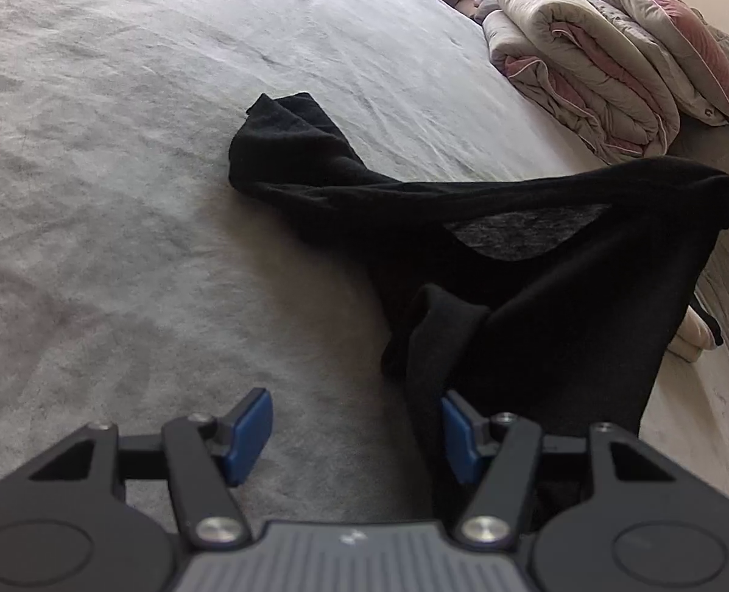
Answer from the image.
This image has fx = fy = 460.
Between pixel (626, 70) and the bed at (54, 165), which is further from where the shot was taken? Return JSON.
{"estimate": "pixel (626, 70)"}
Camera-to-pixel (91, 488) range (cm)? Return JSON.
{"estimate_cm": 6.4}
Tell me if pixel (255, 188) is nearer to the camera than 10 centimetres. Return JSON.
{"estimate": false}
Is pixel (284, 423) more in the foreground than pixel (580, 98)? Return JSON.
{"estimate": true}
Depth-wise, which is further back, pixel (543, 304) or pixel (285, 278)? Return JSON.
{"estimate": "pixel (285, 278)"}
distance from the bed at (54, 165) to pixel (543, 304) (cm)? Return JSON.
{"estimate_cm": 22.9}
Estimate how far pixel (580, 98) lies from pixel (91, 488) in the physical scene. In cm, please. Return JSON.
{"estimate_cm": 110.1}
